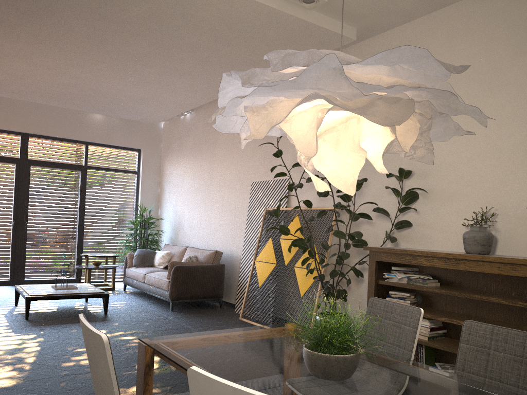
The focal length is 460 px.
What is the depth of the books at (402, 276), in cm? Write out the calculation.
Endpoints: (383, 274), (416, 275)
True size ≈ 32.7 cm
Size in pixels = √((416 - 383)² + (275 - 274)²) = 33 px
Depth = focal length × true size / size in pixels = 460 × 32.7 / 33 = 455.8 cm
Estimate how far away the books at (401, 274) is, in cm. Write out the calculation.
Endpoints: (383, 274), (419, 275)
True size ≈ 34.9 cm
Size in pixels = √((419 - 383)² + (275 - 274)²) = 36 px
Depth = focal length × true size / size in pixels = 460 × 34.9 / 36 = 445.9 cm
